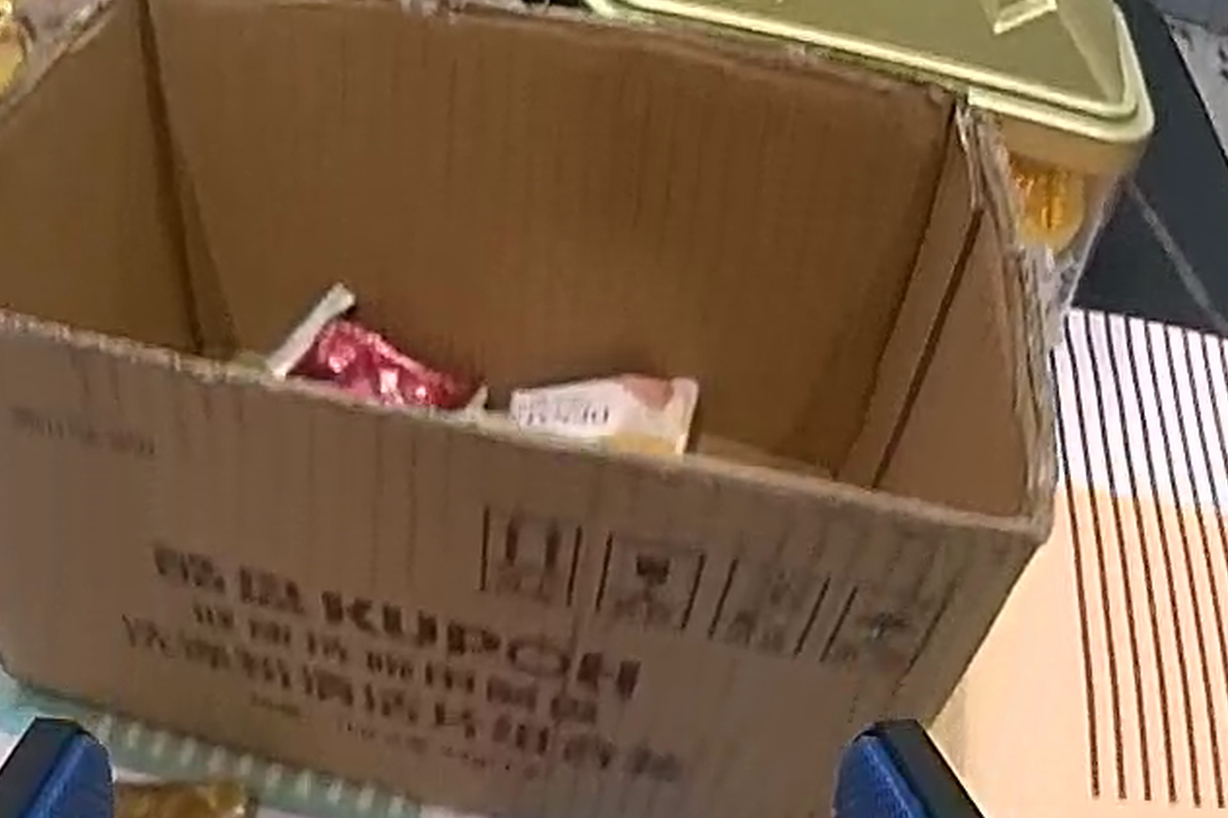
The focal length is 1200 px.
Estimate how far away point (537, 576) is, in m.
0.209
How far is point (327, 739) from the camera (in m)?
0.281
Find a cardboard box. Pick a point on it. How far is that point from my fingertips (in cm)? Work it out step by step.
Where the fingertips would meet: pixel (484, 737), depth ≈ 12.9 cm
Cardboard box: pixel (482, 614), depth ≈ 22.3 cm
Forward = object depth - fingertip depth = 22.3 - 12.9 = 9.4 cm
Right of the fingertips ≈ 0.0 cm
Down from the fingertips ≈ 0.2 cm
Distance = sqrt(forward^2 + right^2 + down^2) = sqrt(9.4^2 + 0.0^2 + 0.2^2) = 9.4 cm
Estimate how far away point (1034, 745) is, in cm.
30.9
